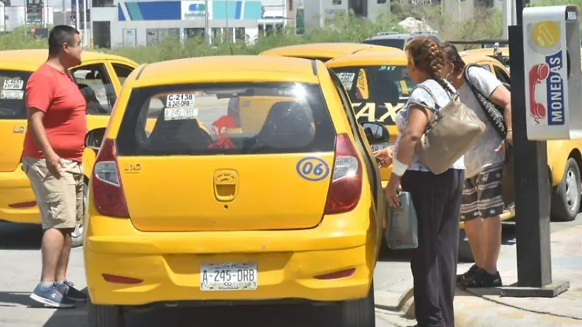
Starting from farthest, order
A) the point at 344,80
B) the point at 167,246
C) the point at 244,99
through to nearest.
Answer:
the point at 344,80 > the point at 244,99 > the point at 167,246

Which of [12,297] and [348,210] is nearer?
[348,210]

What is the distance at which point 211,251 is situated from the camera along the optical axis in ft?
24.2

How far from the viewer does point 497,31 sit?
73686 mm

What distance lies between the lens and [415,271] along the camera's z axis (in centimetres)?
792

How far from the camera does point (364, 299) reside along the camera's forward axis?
782cm

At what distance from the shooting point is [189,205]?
24.6 feet

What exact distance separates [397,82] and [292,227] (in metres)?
4.94

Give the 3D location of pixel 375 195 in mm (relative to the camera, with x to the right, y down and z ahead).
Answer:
(518, 195, 8246)

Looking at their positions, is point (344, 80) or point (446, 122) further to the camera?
point (344, 80)

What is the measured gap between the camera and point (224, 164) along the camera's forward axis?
298 inches

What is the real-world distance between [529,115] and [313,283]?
187 centimetres

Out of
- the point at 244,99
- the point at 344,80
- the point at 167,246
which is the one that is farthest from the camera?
the point at 344,80

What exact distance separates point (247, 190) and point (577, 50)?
233 cm

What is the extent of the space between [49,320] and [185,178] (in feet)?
6.04

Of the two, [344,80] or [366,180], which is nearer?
[366,180]

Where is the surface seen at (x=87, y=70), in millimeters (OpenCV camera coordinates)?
(-1983, -907, 13087)

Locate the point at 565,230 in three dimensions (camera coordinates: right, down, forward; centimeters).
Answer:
(246, 60, 1210)

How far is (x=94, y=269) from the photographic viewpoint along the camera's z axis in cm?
759

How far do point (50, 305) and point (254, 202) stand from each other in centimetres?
226

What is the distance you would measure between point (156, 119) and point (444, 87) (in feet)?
5.58

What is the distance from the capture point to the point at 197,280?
24.4 feet

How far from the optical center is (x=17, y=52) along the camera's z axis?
12653mm
